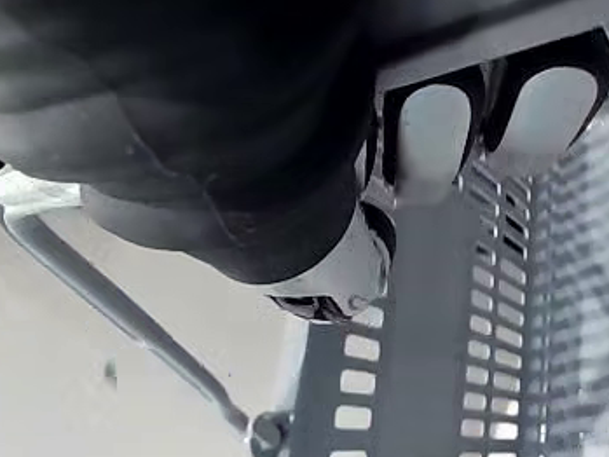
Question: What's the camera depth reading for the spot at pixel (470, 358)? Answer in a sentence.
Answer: The camera sees the spot at pixel (470, 358) at a depth of 10.9 in.

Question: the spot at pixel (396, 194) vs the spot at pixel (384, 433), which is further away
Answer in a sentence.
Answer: Of the spot at pixel (396, 194) and the spot at pixel (384, 433), the one sitting further away is the spot at pixel (384, 433).

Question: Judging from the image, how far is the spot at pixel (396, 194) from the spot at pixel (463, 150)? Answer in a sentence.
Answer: From the spot at pixel (396, 194) to the spot at pixel (463, 150) it is 0.7 in.

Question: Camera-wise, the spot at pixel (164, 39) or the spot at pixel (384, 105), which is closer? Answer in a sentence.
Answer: Checking the spot at pixel (164, 39) against the spot at pixel (384, 105), the one with less depth is the spot at pixel (164, 39).

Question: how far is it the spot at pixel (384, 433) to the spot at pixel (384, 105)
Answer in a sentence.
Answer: Going straight from the spot at pixel (384, 433) to the spot at pixel (384, 105) covers 7.2 in.

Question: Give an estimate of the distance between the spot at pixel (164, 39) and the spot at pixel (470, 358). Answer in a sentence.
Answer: As the crow flies, the spot at pixel (164, 39) to the spot at pixel (470, 358) is 10.4 in.

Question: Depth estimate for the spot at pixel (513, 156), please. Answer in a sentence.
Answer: The spot at pixel (513, 156) has a depth from the camera of 3.9 in.

